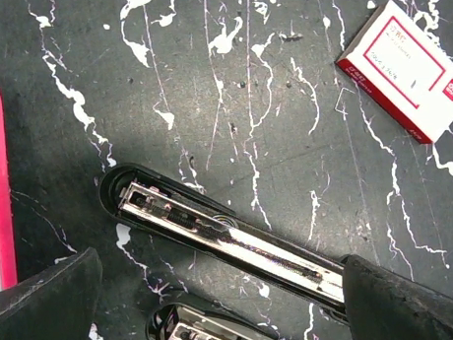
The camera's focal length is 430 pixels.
Counting only the direction the gripper points, the box at [393, 60] is ahead of the jaw tips by 0.117 metres.
Centering the tool tip on the box at [393, 60] calls for a sideways translation of 0.089 metres right.
